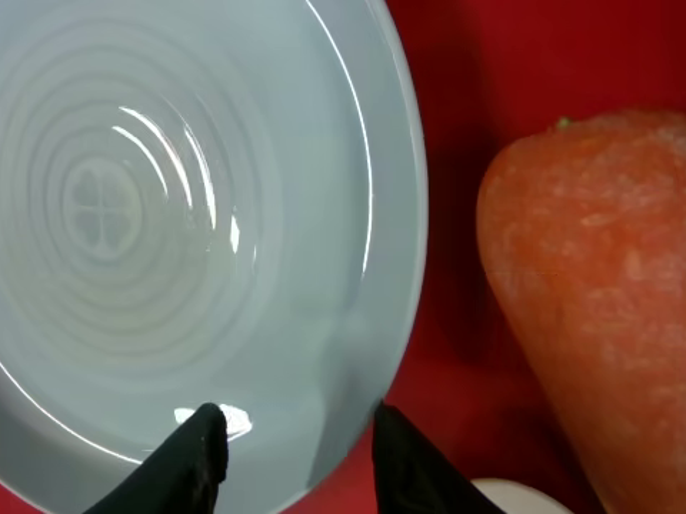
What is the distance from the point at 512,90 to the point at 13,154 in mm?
135

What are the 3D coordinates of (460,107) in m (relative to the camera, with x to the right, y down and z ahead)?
(0.025, -0.032, 0.102)

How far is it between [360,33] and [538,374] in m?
0.07

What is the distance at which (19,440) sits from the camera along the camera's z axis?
0.456ft

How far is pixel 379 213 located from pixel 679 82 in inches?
2.37

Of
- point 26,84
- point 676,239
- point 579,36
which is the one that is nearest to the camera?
point 676,239

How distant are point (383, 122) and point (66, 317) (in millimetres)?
113

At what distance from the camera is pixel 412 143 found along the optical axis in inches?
3.66

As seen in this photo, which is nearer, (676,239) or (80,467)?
(676,239)

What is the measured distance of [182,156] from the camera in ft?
0.37

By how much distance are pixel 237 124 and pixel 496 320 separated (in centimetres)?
7.5

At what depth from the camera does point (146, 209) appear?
120 mm

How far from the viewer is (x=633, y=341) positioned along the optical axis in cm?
7.3

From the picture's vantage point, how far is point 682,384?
7.3 cm

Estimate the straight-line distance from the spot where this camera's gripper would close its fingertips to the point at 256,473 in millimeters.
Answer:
38

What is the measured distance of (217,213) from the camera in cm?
11.6

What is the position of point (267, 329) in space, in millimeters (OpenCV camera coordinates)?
(-20, 19, 118)

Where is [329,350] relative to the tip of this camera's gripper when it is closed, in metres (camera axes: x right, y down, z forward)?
(0.006, -0.012, 0.017)

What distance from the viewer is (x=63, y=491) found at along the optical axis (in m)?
0.13

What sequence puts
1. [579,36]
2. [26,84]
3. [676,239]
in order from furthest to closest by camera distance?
[26,84]
[579,36]
[676,239]

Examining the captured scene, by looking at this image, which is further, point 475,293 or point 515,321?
point 475,293

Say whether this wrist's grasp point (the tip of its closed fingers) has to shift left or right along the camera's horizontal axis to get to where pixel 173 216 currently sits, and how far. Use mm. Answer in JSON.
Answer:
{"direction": "left", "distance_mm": 35}

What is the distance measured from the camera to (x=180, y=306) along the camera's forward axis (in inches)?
4.91

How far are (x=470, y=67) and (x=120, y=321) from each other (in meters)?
0.11

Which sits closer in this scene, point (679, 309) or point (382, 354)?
point (679, 309)

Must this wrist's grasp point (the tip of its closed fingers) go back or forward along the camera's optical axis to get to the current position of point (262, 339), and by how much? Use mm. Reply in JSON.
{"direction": "forward", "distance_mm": 25}

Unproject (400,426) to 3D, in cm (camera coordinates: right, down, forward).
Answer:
(1.0, 2.9, 8.1)
